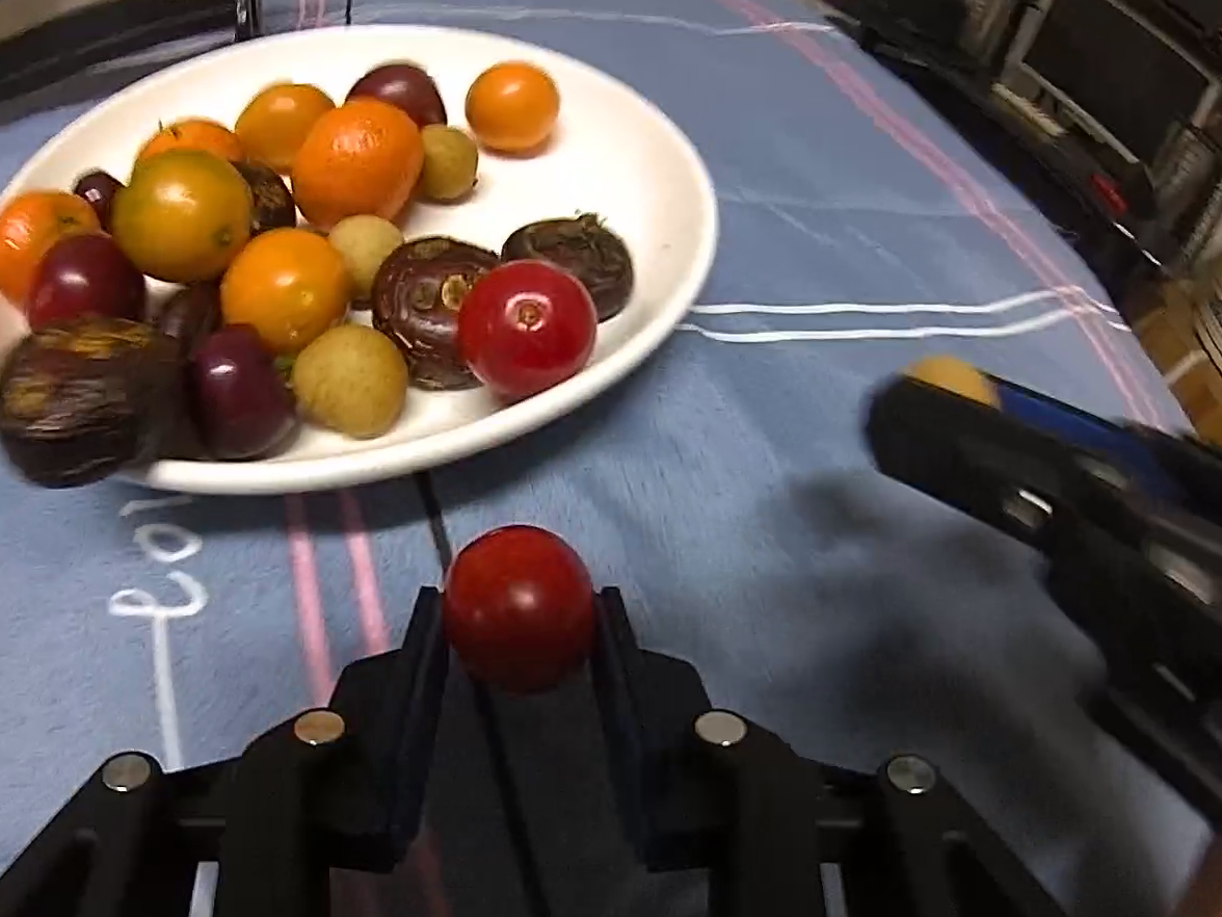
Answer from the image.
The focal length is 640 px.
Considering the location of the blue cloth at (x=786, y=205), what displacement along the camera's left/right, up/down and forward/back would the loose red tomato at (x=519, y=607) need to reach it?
right 11.9 cm, up 13.4 cm, forward 14.6 cm
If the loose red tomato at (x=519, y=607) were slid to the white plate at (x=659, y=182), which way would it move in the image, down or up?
up
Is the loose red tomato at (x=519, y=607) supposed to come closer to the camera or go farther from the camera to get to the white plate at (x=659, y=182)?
farther
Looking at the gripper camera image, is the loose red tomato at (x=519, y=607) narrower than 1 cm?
no
